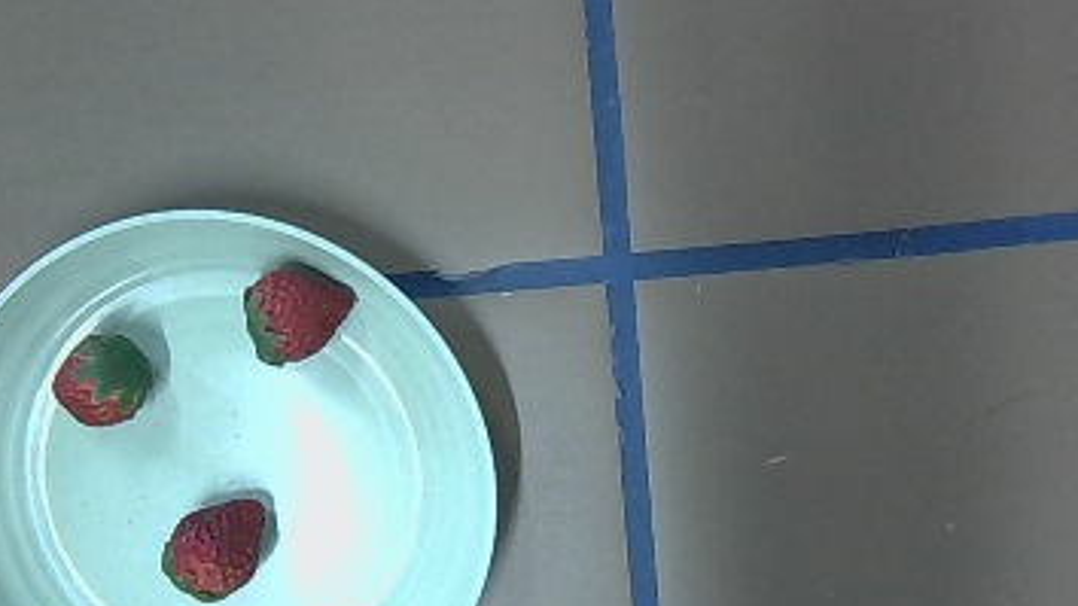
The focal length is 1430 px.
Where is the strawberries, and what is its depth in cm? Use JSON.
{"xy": [108, 379], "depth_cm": 47.8}
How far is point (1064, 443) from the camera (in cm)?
50.2
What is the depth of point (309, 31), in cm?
48.8
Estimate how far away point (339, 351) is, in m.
0.501
